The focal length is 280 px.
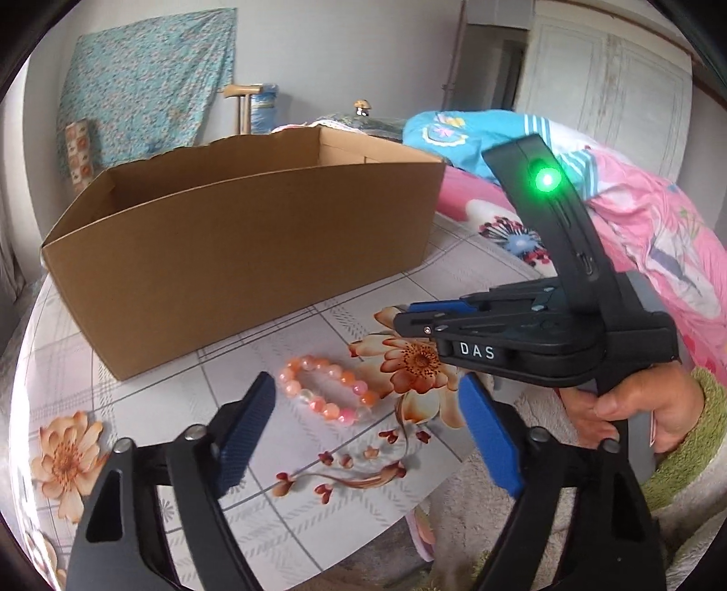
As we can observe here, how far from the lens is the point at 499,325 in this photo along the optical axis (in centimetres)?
11.9

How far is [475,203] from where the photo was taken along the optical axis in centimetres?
38.3

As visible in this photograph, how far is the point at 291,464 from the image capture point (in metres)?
0.128

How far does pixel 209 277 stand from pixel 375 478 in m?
0.146

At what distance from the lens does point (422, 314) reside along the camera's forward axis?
184 mm

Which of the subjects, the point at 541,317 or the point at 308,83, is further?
the point at 308,83

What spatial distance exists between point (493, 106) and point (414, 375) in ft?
11.734

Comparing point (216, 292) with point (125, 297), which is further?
point (216, 292)

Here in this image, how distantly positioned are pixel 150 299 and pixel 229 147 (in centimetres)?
24.2

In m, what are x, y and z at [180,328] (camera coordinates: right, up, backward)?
(-0.119, -0.014, -0.152)

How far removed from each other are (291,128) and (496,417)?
0.379 metres

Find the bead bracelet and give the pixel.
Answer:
(325,391)

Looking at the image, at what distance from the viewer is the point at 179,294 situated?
0.138 meters

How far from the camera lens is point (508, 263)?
10.84 inches

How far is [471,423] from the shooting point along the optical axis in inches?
3.69

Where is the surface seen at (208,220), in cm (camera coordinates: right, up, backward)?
(-8.1, 4.5, -12.4)

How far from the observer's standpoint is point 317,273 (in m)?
0.201

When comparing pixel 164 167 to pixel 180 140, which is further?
pixel 180 140
